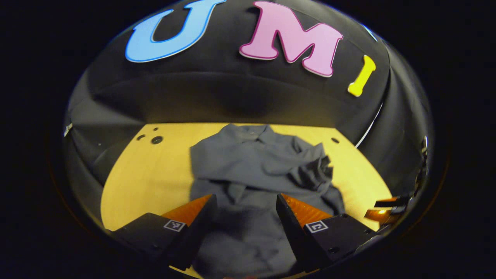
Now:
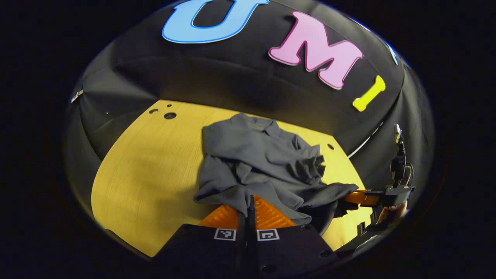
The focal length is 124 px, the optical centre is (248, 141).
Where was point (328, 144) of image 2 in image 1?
[331, 138]
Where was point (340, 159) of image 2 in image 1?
[348, 151]
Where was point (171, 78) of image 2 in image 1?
[150, 101]
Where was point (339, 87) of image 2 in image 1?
[329, 74]
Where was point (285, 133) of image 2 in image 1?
[282, 137]
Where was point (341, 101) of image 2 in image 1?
[335, 89]
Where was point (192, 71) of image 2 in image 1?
[167, 89]
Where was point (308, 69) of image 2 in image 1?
[290, 60]
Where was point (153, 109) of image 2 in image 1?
[140, 135]
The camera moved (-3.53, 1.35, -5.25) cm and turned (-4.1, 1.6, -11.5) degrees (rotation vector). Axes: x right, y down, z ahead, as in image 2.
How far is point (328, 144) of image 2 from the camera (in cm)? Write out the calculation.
Same point in image 1: (331, 138)
Lens distortion: too large to triangulate
Estimated depth ~ 60.7 cm
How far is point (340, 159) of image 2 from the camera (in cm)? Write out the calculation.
Same point in image 1: (348, 151)
Lens distortion: too large to triangulate
Estimated depth ~ 52.9 cm
